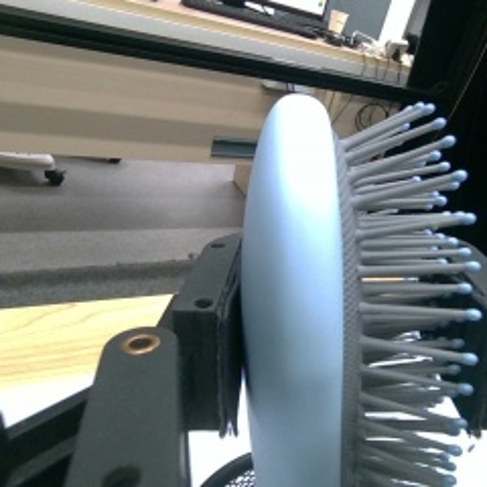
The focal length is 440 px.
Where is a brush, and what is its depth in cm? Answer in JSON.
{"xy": [335, 331], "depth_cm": 7.1}
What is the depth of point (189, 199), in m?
1.863
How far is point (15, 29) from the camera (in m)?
0.740
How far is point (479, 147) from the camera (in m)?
1.308
